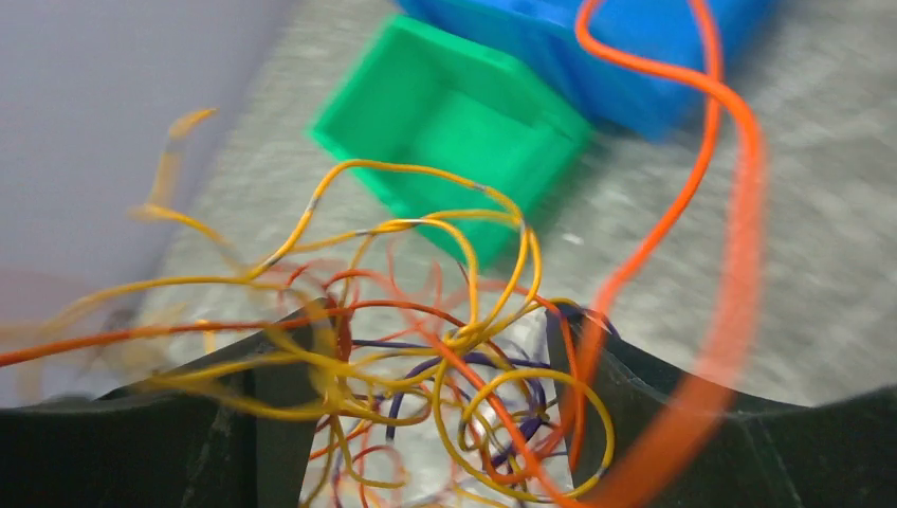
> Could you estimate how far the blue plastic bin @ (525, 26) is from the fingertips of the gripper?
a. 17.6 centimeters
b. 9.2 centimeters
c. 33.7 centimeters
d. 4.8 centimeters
a
